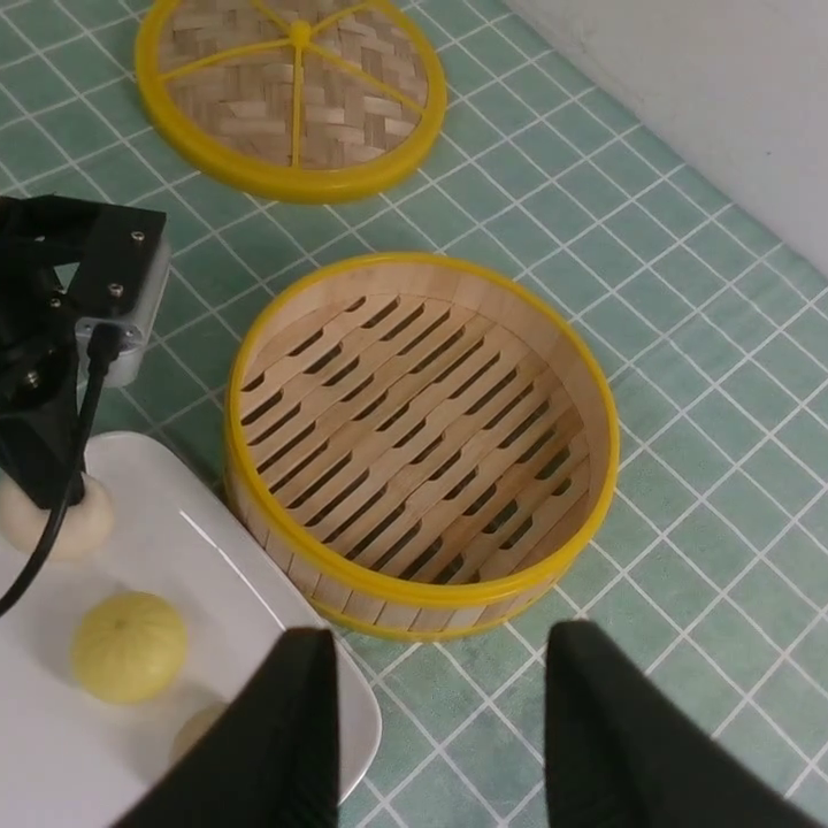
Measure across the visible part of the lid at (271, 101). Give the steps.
Real size ≈ 21.7 cm
Endpoints: (145, 101), (445, 101)
Size in the image = 445 − 145 = 300 px
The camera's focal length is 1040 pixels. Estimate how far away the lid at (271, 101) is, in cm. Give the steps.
Depth = focal length × real size ÷ size in the image = 1040 × 21.7 ÷ 300 = 75.2 cm
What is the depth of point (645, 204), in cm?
78.6
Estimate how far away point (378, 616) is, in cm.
55.0
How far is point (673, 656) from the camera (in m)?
0.601
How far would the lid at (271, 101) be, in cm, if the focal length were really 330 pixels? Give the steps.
Depth = focal length × real size ÷ size in the image = 330 × 21.7 ÷ 300 = 23.9 cm
